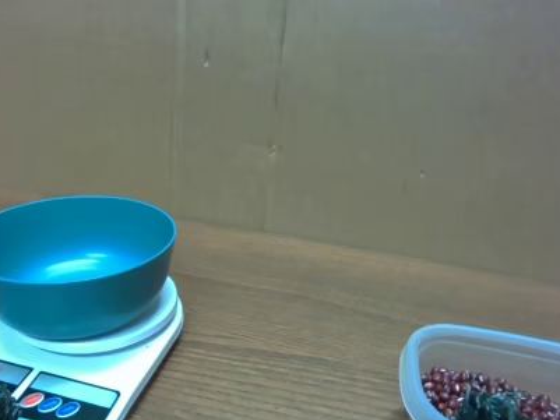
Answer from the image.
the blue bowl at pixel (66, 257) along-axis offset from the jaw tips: 32.8 cm
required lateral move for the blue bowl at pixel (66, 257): left
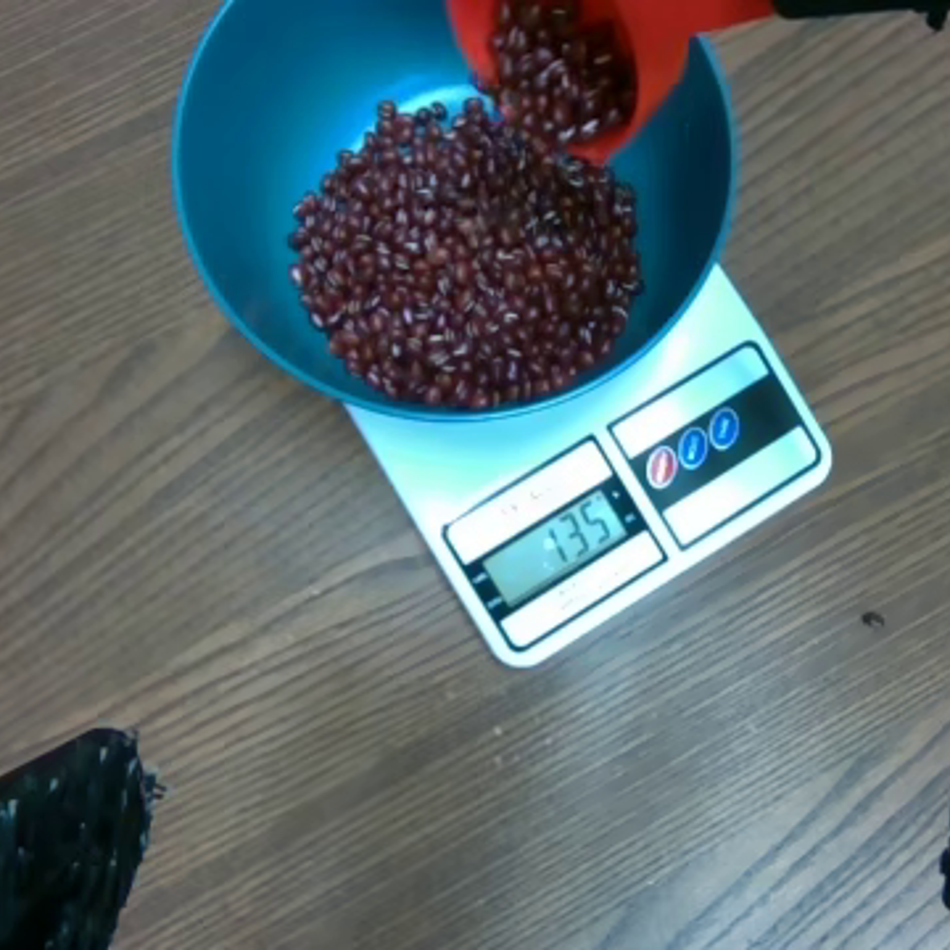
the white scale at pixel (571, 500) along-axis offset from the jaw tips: 21.5 cm
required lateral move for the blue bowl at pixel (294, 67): left
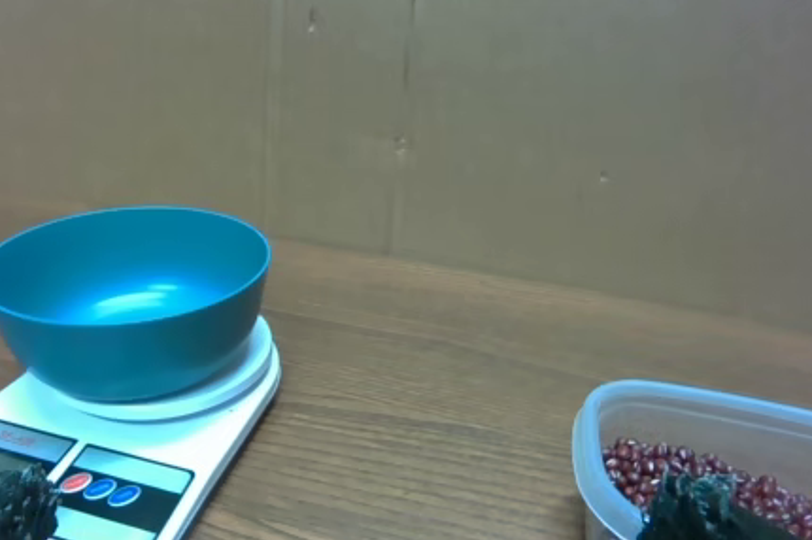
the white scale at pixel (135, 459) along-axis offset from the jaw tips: 18.7 cm
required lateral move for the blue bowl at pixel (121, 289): left
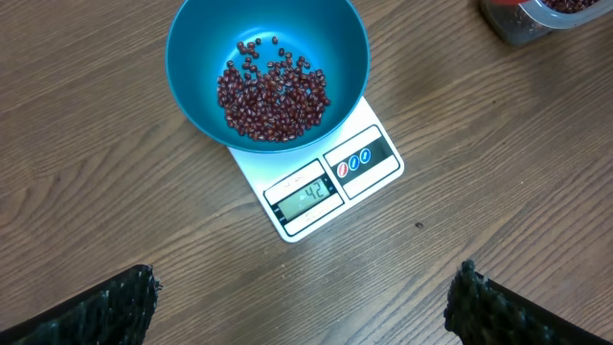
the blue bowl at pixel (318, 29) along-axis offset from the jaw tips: 26.8 cm
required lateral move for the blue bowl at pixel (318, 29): right
